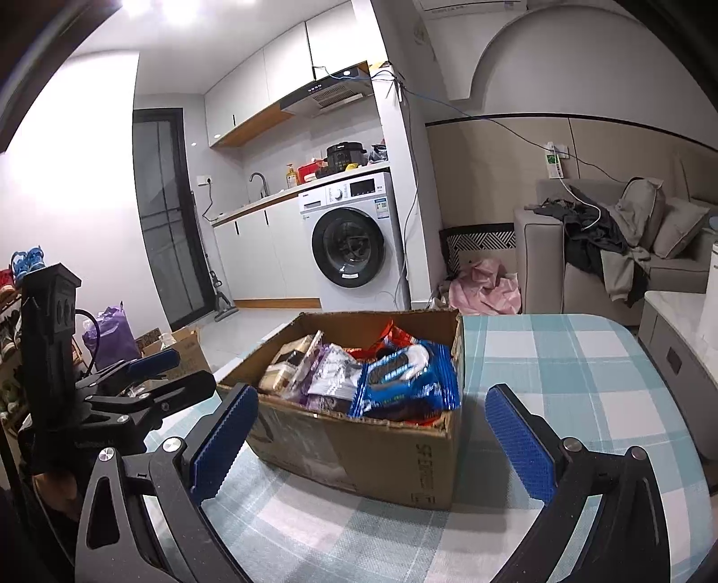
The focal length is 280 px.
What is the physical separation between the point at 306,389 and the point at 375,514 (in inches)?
5.13

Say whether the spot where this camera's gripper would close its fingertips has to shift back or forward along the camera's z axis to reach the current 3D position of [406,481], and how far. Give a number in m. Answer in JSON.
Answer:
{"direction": "forward", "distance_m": 0.045}

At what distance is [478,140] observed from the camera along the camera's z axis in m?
1.65

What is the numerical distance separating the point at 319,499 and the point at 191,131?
10.841ft

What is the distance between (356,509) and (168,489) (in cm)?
21.0

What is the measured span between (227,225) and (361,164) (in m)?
1.46

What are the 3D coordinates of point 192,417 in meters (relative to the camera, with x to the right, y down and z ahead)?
(-0.288, 0.175, 0.348)

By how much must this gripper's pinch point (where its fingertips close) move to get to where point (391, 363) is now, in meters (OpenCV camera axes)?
(0.014, 0.005, 0.074)

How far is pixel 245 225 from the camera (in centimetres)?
223.5

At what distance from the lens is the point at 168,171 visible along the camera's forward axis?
191.3 cm

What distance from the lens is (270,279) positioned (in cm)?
233.8

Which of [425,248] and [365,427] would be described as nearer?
[365,427]

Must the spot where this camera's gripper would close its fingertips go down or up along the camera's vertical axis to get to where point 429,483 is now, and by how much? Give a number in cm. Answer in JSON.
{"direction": "down", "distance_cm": 8.9}

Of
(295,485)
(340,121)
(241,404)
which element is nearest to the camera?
(241,404)

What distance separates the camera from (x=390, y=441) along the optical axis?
0.16 meters

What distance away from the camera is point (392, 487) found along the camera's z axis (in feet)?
0.60

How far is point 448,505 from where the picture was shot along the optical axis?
178 millimetres

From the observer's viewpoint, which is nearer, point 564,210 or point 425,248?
point 564,210

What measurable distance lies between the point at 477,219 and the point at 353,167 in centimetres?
98.5

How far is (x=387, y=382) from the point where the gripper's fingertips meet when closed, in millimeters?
65

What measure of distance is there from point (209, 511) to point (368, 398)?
224 mm

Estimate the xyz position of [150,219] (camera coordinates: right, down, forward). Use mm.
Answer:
(-2080, -839, 1854)

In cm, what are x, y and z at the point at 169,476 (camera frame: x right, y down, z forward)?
(-5.0, 4.2, 4.5)

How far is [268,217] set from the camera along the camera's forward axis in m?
2.08

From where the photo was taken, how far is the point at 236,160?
8.238 ft

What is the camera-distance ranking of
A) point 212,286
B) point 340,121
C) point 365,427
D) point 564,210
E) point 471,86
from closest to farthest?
point 365,427 → point 564,210 → point 471,86 → point 340,121 → point 212,286

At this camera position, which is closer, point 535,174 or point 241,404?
point 241,404
